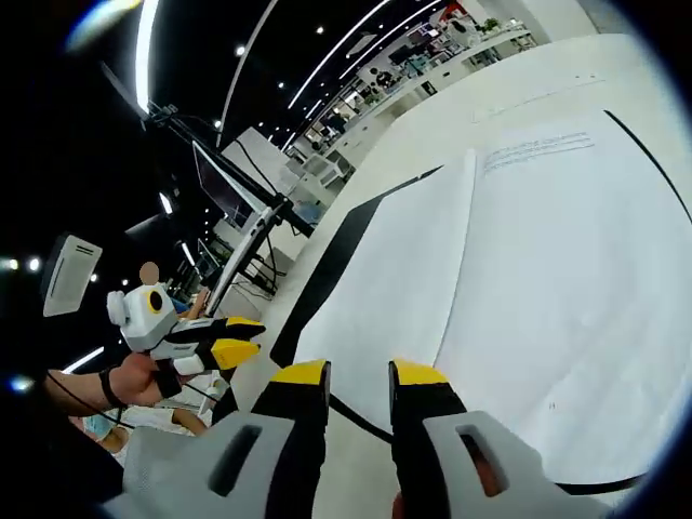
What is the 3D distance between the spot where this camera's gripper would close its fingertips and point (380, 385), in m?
0.032

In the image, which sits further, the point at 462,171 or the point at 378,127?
the point at 378,127

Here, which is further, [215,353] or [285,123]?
[285,123]

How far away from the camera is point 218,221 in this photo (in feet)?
15.810

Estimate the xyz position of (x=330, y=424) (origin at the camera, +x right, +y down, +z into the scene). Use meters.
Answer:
(-0.020, 0.134, 0.157)

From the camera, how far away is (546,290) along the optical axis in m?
0.091

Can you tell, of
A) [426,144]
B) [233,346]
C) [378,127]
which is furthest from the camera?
[378,127]

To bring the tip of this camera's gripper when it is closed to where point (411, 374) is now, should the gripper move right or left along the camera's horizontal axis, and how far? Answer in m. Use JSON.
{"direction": "right", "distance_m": 0.022}

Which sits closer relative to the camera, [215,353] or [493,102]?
[215,353]

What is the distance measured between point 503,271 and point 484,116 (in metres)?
0.330

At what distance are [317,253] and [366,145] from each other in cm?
241.2

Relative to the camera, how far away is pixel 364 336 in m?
0.192

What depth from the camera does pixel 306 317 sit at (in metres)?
0.314

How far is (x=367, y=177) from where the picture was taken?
1.791 ft

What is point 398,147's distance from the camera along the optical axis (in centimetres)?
52.7

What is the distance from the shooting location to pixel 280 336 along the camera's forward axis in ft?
1.120

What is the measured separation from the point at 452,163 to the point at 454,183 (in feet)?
0.175

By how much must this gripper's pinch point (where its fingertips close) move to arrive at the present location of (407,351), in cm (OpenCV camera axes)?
(3.2, -0.2, 2.0)

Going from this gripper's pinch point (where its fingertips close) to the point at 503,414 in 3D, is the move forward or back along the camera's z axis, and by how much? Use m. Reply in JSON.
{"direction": "back", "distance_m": 0.053}

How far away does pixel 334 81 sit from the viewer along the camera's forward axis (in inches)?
170.24

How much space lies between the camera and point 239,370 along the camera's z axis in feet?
1.333

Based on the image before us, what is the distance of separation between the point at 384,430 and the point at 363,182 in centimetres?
52.8

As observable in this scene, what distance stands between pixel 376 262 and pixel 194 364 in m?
0.231

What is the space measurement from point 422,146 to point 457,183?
0.770 ft

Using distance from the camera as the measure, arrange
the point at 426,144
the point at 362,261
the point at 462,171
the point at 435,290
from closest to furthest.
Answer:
the point at 435,290 → the point at 462,171 → the point at 362,261 → the point at 426,144

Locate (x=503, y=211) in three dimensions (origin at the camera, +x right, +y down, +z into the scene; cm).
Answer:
(11.6, -4.2, 14.8)

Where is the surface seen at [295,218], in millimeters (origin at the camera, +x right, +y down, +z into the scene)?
(-170, -131, 635)
